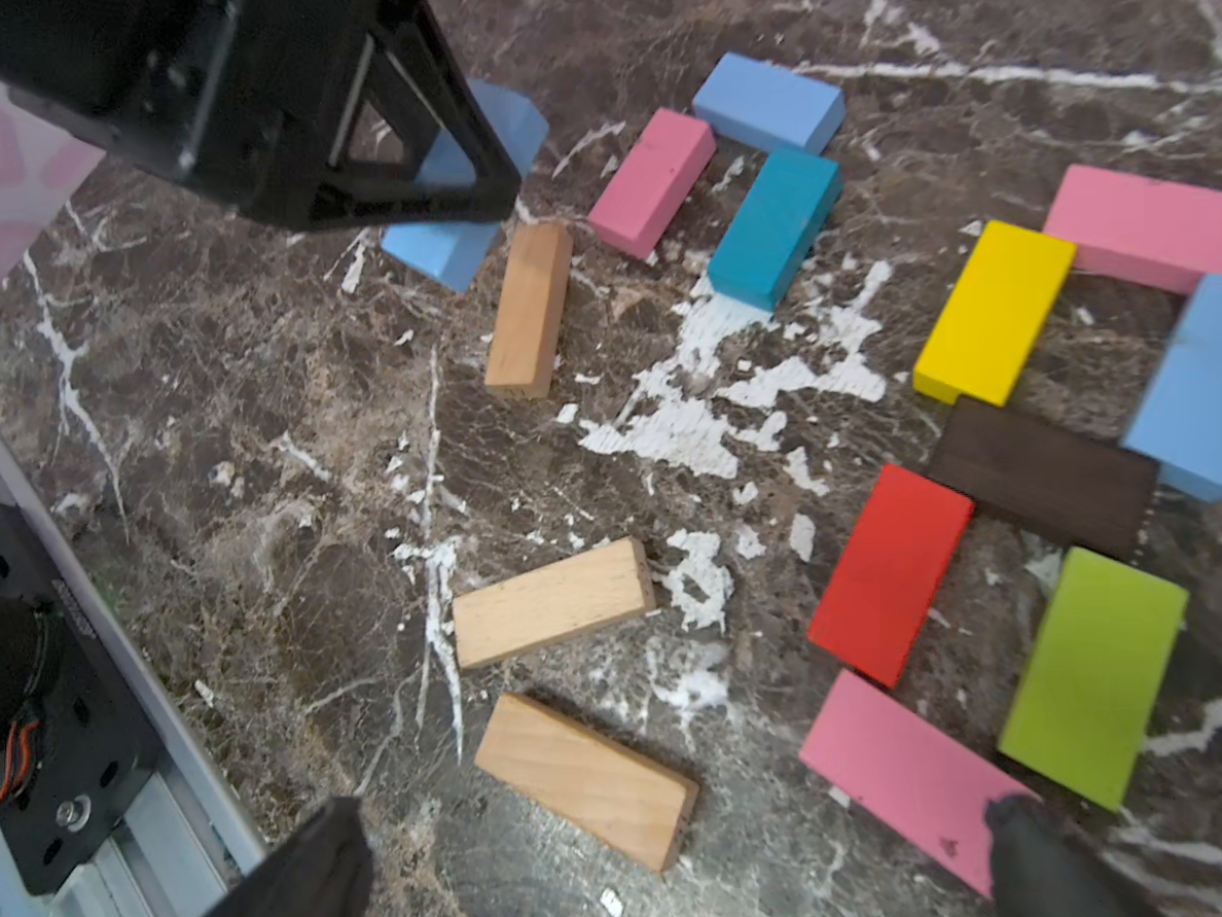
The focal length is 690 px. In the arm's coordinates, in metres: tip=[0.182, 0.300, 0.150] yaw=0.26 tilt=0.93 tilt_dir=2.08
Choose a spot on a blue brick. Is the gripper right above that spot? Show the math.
Blue brick: at (1207, 404)
Where the gripper would land: (819, 806)
Error right in the picture ≈ 0.124 m
Error up in the picture ≈ 0.101 m
Picture right, in the arm's axes = (cos(yaw), sin(yaw)) = (cos(0.26), sin(0.26)) = (0.966, 0.257)
Picture up, in the arm's axes = (-sin(yaw), cos(yaw)) = (-0.257, 0.966)
Move = error right · picture right + error up · picture up = 0.124 · (0.966, 0.257) + 0.101 · (-0.257, 0.966) = (0.094, 0.129) m
Target = tip + move = (0.182, 0.300) + (0.094, 0.129) = (0.276, 0.429) m
Distance to move = √(0.094² + 0.129²) = 0.160 m
Lined up (within 0.02 m)? 0.160 ≥ 0.02, so no
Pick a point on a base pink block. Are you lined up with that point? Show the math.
Base pink block: at (637, 207)
Where the gripper would land: (819, 806)
Error right in the picture ≈ -0.057 m
Error up in the picture ≈ 0.216 m
Picture right, in the arm's axes = (cos(yaw), sin(yaw)) = (cos(0.26), sin(0.26)) = (0.966, 0.257)
Picture up, in the arm's axes = (-sin(yaw), cos(yaw)) = (-0.257, 0.966)
Move = error right · picture right + error up · picture up = -0.057 · (0.966, 0.257) + 0.216 · (-0.257, 0.966) = (-0.111, 0.194) m
Target = tip + move = (0.182, 0.300) + (-0.111, 0.194) = (0.071, 0.494) m
Distance to move = √((-0.111)² + 0.194²) = 0.224 m
Lined up (within 0.02 m)? 0.224 ≥ 0.02, so no
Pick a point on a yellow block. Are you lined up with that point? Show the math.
Yellow block: at (1007, 289)
Where the gripper would land: (819, 806)
Error right in the picture ≈ 0.078 m
Error up in the picture ≈ 0.149 m
Picture right, in the arm's axes = (cos(yaw), sin(yaw)) = (cos(0.26), sin(0.26)) = (0.966, 0.257)
Picture up, in the arm's axes = (-sin(yaw), cos(yaw)) = (-0.257, 0.966)
Move = error right · picture right + error up · picture up = 0.078 · (0.966, 0.257) + 0.149 · (-0.257, 0.966) = (0.037, 0.164) m
Target = tip + move = (0.182, 0.300) + (0.037, 0.164) = (0.219, 0.464) m
Distance to move = √(0.037² + 0.164²) = 0.168 m
Lined up (within 0.02 m)? 0.168 ≥ 0.02, so no
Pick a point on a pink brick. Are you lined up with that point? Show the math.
Pink brick: at (1158, 233)
Where the gripper would land: (819, 806)
Error right in the picture ≈ 0.125 m
Error up in the picture ≈ 0.159 m
Picture right, in the arm's axes = (cos(yaw), sin(yaw)) = (cos(0.26), sin(0.26)) = (0.966, 0.257)
Picture up, in the arm's axes = (-sin(yaw), cos(yaw)) = (-0.257, 0.966)
Move = error right · picture right + error up · picture up = 0.125 · (0.966, 0.257) + 0.159 · (-0.257, 0.966) = (0.080, 0.186) m
Target = tip + move = (0.182, 0.300) + (0.080, 0.186) = (0.262, 0.486) m
Distance to move = √(0.080² + 0.186²) = 0.202 m
Lined up (within 0.02 m)? 0.202 ≥ 0.02, so no
